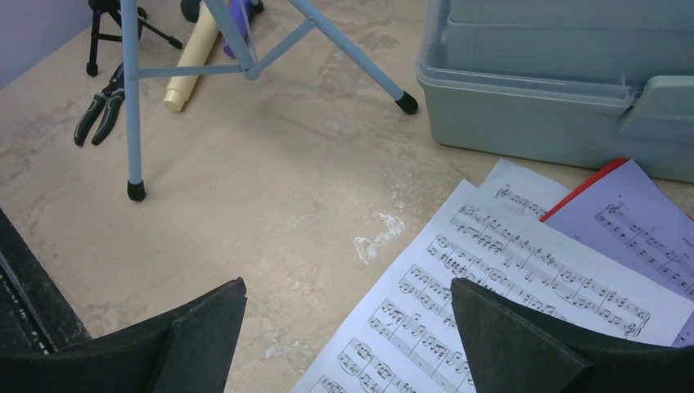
How far is the page at pixel column 623, row 219 beyond where the jaws currently end, along the gripper axis in inches? Return JSON. Answer: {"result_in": 5.5}
From the wrist camera view, is the page at pixel column 623, row 219 on the gripper's left side? Return JSON. Answer: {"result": false}
